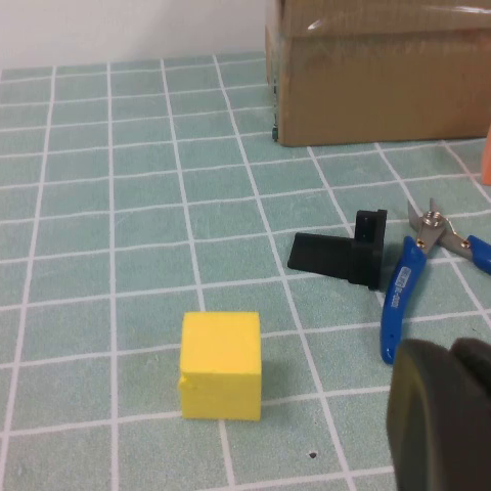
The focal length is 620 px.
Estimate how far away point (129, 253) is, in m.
0.371
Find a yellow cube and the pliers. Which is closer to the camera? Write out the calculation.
Yellow cube: at (222, 364), depth: about 26.0 cm
Pliers: at (401, 297), depth: about 32.3 cm
Comparison: 26.0 < 32.3
Answer: yellow cube
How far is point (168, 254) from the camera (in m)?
0.368
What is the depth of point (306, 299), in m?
0.335
